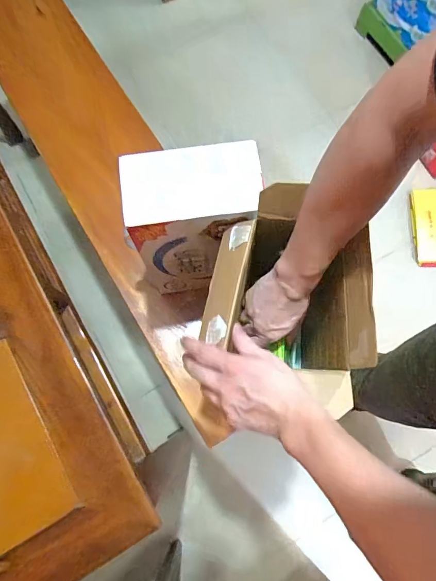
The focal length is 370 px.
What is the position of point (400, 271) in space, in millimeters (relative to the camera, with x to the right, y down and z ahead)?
(705, -73, 1447)

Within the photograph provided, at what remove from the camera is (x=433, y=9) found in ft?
4.468

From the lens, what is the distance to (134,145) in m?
0.957

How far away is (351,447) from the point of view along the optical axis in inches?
12.87

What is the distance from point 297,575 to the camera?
3.651 ft

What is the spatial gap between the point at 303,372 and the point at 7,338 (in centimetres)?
40.1

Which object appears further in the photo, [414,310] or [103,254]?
[414,310]

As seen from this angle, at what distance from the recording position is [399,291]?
1.466 m

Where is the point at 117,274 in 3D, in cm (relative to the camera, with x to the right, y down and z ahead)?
(-23.3, -3.8, 86.9)

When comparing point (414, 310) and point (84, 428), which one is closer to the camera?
point (84, 428)

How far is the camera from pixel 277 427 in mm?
386

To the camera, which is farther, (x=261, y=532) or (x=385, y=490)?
(x=261, y=532)

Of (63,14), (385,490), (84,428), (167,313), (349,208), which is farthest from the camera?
(63,14)

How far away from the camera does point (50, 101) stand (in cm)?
91.8

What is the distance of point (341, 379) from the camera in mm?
450

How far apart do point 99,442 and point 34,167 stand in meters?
1.411

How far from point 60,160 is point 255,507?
1.134m

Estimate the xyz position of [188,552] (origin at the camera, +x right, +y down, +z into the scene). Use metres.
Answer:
(-0.089, 0.787, 1.125)

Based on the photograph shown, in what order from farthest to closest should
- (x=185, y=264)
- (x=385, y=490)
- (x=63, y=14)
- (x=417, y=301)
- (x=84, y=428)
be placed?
(x=417, y=301) → (x=63, y=14) → (x=185, y=264) → (x=84, y=428) → (x=385, y=490)

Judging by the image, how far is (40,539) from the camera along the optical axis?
1.478 feet

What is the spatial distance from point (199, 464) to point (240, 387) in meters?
0.898

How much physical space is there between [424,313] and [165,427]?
1065 millimetres

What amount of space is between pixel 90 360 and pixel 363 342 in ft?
1.563
